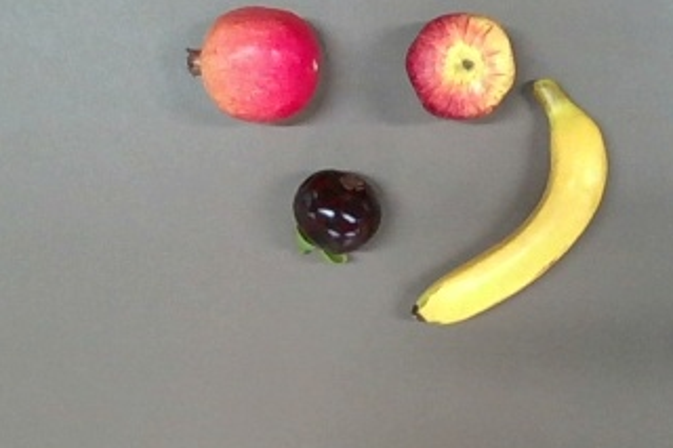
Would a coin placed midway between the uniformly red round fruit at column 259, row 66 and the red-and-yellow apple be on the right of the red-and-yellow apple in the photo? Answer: no
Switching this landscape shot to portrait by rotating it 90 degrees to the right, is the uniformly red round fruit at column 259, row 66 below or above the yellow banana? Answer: above
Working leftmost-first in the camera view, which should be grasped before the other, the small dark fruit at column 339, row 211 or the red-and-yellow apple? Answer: the small dark fruit
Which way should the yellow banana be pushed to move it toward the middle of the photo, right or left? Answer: left
